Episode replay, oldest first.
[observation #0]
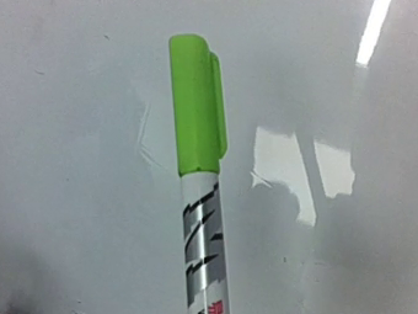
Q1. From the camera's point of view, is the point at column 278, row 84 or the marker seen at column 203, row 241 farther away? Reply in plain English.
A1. Farther: the point at column 278, row 84

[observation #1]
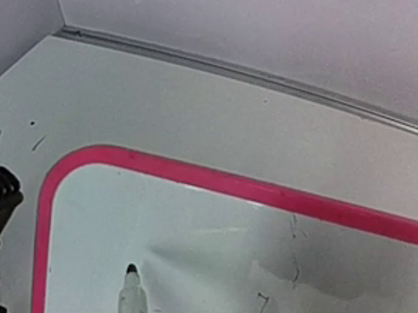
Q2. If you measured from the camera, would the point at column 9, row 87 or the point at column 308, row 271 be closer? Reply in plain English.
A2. Closer: the point at column 308, row 271

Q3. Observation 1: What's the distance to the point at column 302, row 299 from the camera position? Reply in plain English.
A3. It's roughly 149mm from the lens.

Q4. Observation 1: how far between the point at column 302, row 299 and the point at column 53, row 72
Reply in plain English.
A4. approx 570mm

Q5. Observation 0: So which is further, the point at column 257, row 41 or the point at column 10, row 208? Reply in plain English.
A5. Farther: the point at column 10, row 208

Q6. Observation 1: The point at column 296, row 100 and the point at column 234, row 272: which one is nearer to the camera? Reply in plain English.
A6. The nearer one is the point at column 234, row 272.

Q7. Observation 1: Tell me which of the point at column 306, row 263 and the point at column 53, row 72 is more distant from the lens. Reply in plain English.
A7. The point at column 53, row 72 is more distant.

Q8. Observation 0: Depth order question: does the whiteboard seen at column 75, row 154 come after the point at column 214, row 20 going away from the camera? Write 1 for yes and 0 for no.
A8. 1

